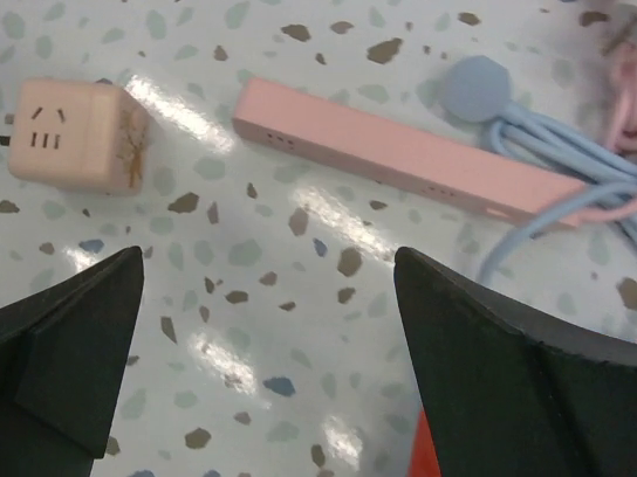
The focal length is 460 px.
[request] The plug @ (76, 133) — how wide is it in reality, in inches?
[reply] 3.0 in
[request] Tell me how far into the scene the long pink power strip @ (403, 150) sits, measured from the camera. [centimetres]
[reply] 25.1 cm
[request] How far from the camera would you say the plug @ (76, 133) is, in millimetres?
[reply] 241 mm
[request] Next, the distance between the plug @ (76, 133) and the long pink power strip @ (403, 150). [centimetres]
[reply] 17.5 cm
